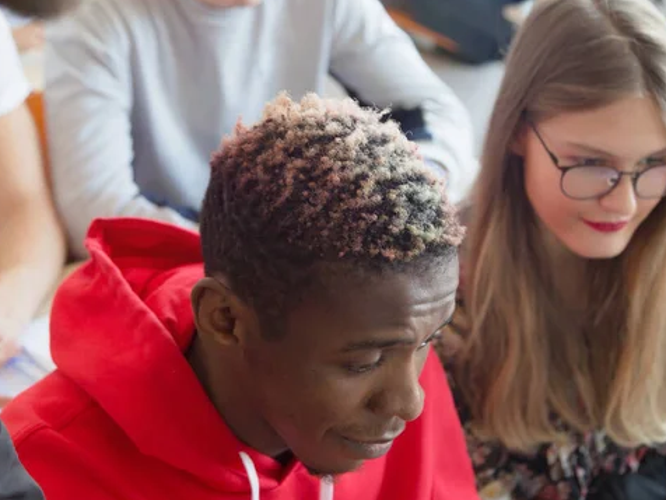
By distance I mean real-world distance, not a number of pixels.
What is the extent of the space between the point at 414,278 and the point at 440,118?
95 centimetres

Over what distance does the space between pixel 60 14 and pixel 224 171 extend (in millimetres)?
389

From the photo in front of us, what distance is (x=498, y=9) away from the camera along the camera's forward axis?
3173mm

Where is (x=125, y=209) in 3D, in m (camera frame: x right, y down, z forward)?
(-0.33, -0.07, 1.29)

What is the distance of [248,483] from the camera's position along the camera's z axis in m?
0.81

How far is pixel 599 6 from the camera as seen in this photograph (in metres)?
1.07

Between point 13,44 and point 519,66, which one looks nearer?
point 519,66

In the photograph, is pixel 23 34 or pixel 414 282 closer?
pixel 414 282

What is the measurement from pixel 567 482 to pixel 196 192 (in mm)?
817

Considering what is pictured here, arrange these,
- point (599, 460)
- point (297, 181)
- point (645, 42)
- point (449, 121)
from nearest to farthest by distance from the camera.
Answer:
point (297, 181), point (645, 42), point (599, 460), point (449, 121)

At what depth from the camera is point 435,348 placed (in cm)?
118

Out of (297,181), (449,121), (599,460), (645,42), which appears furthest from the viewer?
(449,121)

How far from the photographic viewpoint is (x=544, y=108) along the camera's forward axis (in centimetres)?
108

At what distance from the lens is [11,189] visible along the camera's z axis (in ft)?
4.34

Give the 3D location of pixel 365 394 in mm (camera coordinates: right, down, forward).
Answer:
(28, 125, 704)

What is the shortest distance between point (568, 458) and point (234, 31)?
2.99 ft

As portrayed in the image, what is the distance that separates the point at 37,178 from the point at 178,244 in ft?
1.72

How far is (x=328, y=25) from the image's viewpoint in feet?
5.00

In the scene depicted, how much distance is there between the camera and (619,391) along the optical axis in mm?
1196

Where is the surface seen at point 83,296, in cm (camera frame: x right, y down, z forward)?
(-26, 5, 84)

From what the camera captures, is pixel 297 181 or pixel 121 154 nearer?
pixel 297 181

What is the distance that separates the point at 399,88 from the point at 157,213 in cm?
56

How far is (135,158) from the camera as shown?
4.87ft
